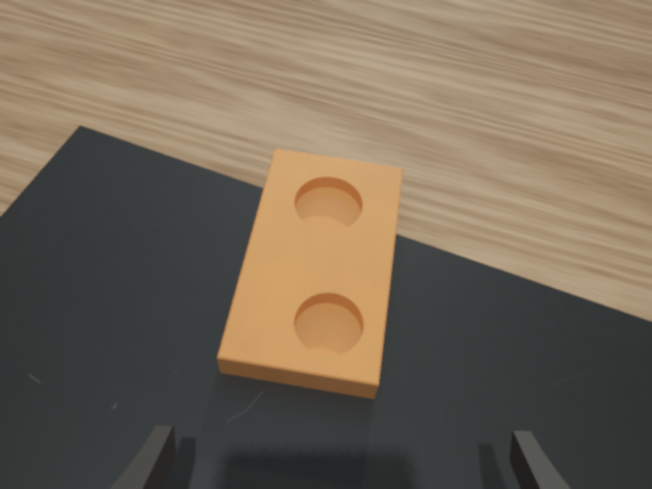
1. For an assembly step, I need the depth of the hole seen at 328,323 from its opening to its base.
around 0.7 centimeters
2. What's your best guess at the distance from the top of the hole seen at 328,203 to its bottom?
around 0.6 centimeters
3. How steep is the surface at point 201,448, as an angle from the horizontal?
around 0°
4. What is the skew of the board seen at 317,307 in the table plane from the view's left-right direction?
around 81°
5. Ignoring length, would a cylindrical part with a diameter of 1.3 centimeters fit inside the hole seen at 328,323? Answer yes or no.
yes
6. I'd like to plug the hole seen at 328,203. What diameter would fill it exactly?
around 2.5 centimeters
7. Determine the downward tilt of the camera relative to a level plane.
around 56°
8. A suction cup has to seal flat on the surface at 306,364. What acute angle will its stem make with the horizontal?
around 90°
